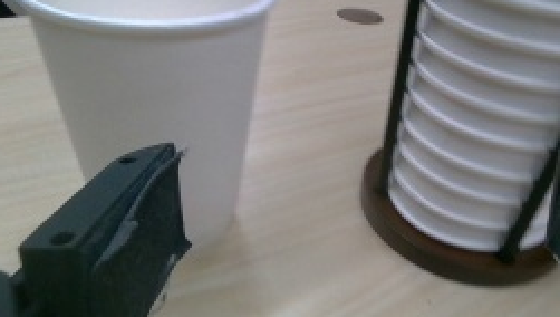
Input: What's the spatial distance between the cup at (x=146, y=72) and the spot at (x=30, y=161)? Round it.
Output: Around 14 cm.
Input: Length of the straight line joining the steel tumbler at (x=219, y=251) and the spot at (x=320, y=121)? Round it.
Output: There isn't a steel tumbler in this view.
